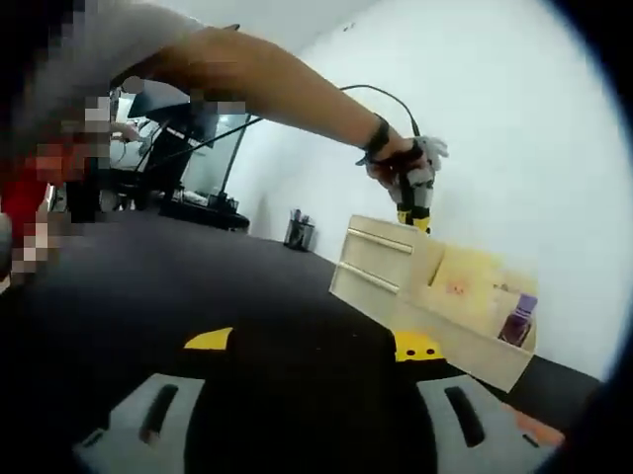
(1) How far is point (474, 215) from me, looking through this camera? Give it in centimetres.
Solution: 35.4 centimetres.
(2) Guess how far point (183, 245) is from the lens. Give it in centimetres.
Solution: 36.3 centimetres.
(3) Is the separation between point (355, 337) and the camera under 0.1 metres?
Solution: No.
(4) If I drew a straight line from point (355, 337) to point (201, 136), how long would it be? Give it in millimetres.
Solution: 1324 millimetres.
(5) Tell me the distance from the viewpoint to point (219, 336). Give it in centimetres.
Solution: 9.1 centimetres.
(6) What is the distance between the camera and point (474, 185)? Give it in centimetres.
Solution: 35.7 centimetres.
